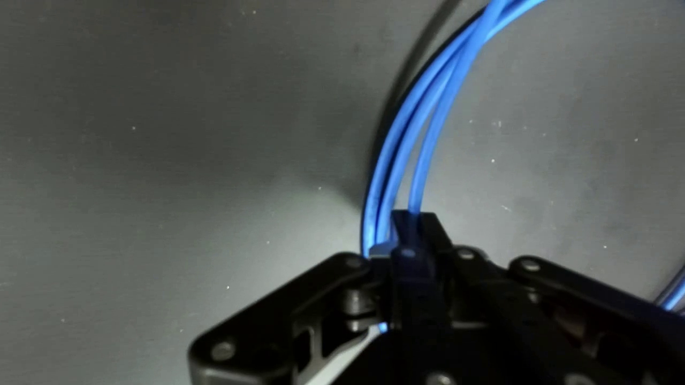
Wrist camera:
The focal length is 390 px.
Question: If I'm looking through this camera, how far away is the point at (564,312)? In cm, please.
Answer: Approx. 11 cm.

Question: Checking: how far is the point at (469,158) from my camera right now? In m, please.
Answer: Approx. 0.20 m.

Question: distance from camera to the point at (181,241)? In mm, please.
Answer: Approx. 175 mm.

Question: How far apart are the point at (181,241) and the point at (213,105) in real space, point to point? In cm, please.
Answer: Approx. 6 cm.

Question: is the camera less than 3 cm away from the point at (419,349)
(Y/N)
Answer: N.

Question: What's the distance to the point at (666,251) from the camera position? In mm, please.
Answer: Approx. 250 mm.

